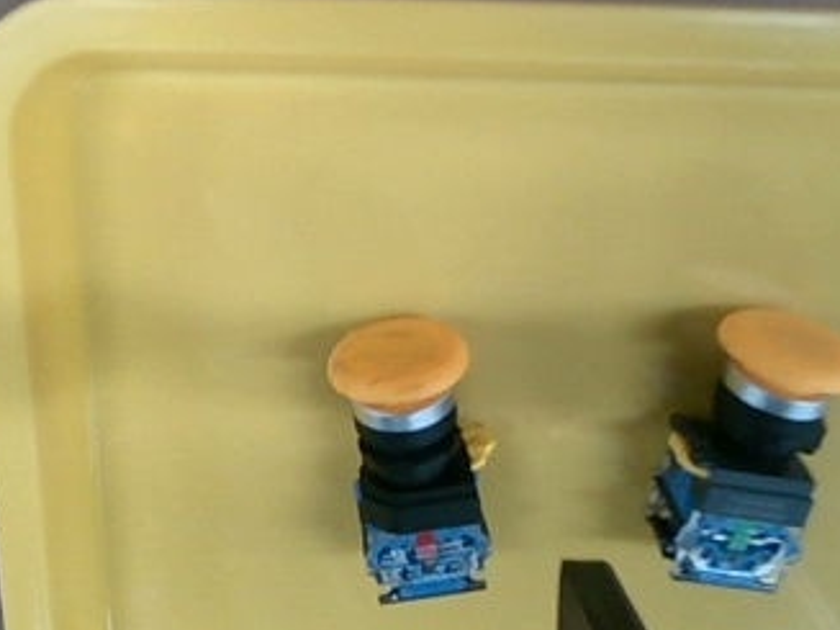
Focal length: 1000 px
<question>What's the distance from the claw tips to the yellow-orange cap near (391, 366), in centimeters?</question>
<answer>11.4 cm</answer>
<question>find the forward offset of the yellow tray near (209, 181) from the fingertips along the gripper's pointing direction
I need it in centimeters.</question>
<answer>12.3 cm</answer>
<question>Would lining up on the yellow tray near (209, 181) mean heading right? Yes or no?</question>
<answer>no</answer>
